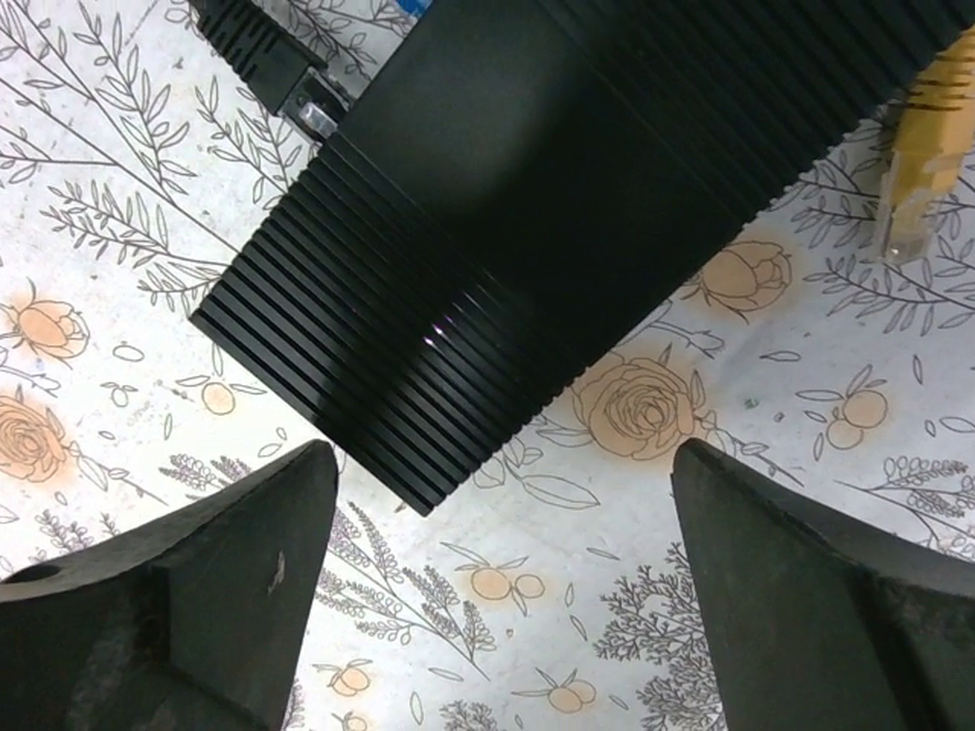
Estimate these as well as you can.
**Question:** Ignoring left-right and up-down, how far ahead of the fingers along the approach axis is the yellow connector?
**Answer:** Around 3.0 cm.

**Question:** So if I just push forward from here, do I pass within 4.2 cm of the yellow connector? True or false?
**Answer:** False.

